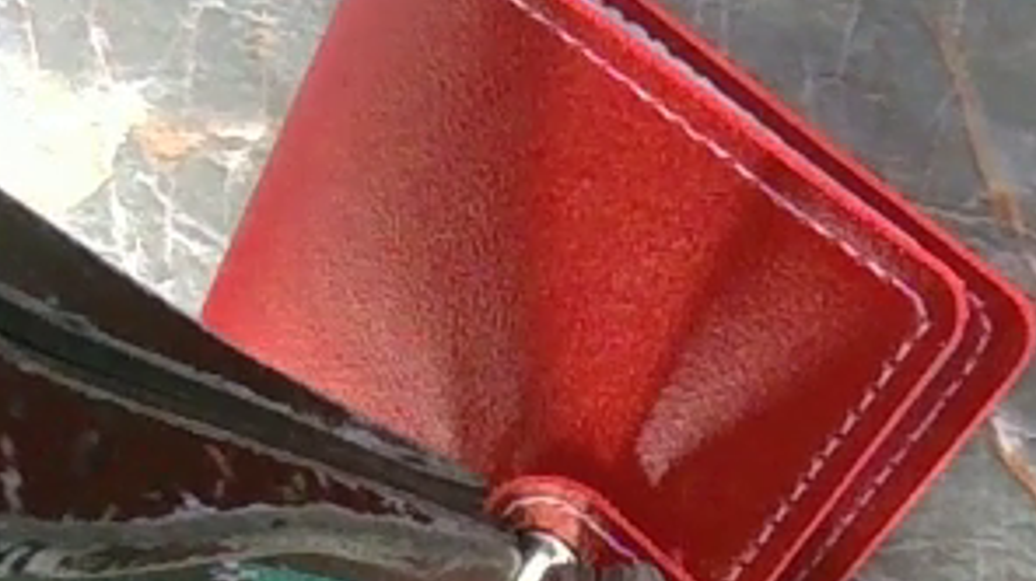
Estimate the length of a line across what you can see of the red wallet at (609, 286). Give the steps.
Actual span ≈ 7.8 cm
Edges: (310, 74), (912, 502)
Span in pixels = √((912 − 310)² + (502 − 74)²) = 739 px
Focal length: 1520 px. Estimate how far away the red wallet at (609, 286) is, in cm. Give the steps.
Distance from the camera = focal length × actual span ÷ span in pixels = 1520 × 7.8 ÷ 739 = 16.0 cm
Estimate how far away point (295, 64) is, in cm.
17.8
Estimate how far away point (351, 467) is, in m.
0.128
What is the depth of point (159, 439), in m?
0.103
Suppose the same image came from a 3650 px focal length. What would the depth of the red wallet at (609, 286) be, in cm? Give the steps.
Distance from the camera = focal length × actual span ÷ span in pixels = 3650 × 7.8 ÷ 739 = 38.5 cm
